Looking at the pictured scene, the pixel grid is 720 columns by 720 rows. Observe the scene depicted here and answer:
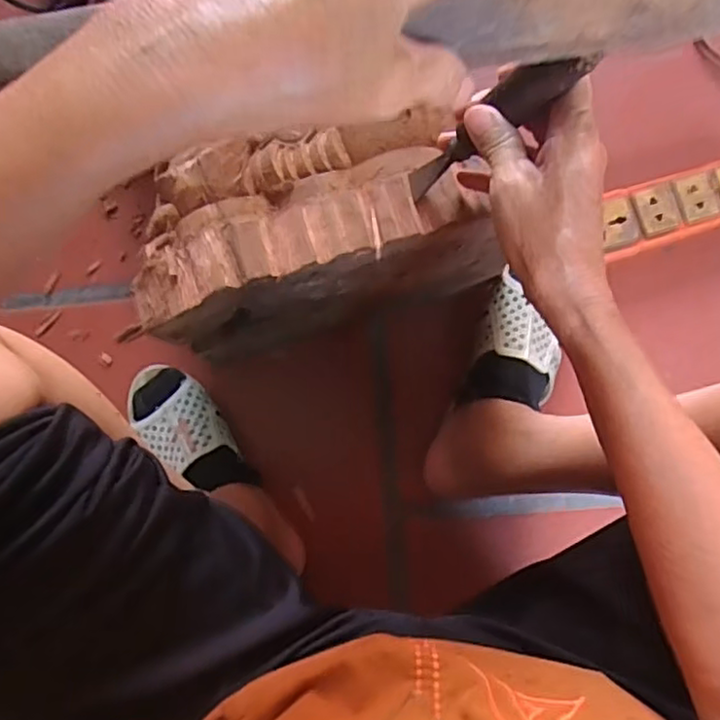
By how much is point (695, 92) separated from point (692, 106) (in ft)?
0.044

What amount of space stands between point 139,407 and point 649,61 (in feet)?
2.043

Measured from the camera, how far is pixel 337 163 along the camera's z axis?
0.458 metres

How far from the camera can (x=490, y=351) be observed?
1.920 ft

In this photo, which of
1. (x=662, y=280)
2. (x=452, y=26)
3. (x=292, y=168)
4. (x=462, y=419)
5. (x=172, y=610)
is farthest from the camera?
(x=662, y=280)

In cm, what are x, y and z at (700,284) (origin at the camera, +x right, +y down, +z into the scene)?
(32.7, -7.3, 63.1)

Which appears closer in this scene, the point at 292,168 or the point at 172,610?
the point at 172,610

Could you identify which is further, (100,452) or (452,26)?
(100,452)

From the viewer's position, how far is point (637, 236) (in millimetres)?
610

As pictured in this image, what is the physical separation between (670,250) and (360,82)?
0.518 meters

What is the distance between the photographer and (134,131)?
18.6cm

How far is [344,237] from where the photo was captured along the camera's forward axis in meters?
0.435

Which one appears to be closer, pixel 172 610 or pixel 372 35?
pixel 372 35

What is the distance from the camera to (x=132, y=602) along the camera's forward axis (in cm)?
32.9

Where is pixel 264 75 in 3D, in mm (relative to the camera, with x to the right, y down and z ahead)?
(-28, -83, 190)

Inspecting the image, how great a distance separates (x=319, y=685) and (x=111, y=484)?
0.143 m

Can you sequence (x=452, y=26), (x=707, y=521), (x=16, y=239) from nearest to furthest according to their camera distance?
(x=16, y=239) → (x=452, y=26) → (x=707, y=521)

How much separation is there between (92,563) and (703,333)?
0.573 m

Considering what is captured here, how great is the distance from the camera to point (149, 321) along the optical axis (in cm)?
48.3

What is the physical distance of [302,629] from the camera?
0.407 m

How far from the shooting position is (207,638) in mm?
362

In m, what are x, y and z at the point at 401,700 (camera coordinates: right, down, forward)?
(0.020, 0.164, 0.316)

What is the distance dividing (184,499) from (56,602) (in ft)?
0.264
